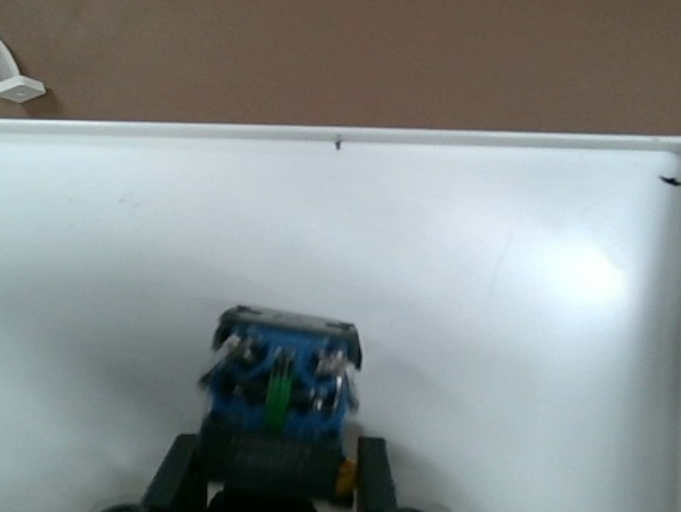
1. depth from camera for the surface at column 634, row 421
Around 17 centimetres
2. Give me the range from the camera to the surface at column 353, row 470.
Around 14 centimetres
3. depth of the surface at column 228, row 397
Around 15 centimetres
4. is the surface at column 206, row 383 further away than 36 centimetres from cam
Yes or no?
No
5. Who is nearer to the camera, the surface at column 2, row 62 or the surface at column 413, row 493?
The surface at column 413, row 493
